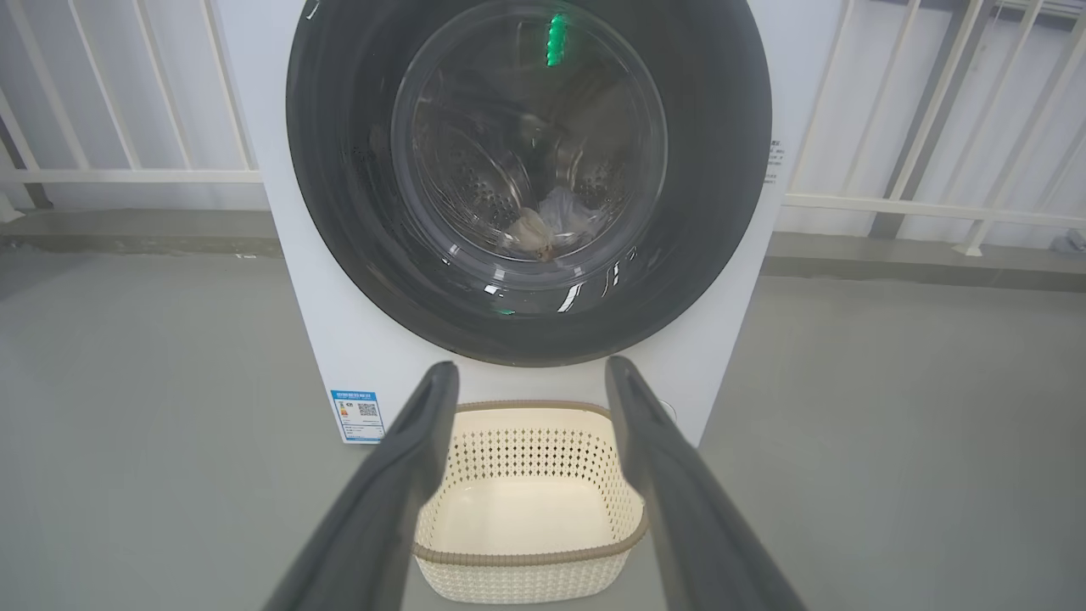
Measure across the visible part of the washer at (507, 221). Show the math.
Actual span ≈ 57.0 cm
Endpoints: (276, 221), (773, 221)
Span in the image = 773 - 276 = 497 px
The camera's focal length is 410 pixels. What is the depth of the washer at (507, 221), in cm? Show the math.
Depth = focal length × actual span / span in the image = 410 × 57.0 / 497 = 47.0 cm
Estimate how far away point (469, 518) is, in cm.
56.5
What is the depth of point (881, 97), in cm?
117.4
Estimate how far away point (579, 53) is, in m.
0.40
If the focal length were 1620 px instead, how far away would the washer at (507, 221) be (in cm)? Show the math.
Depth = focal length × actual span / span in the image = 1620 × 57.0 / 497 = 185.8 cm
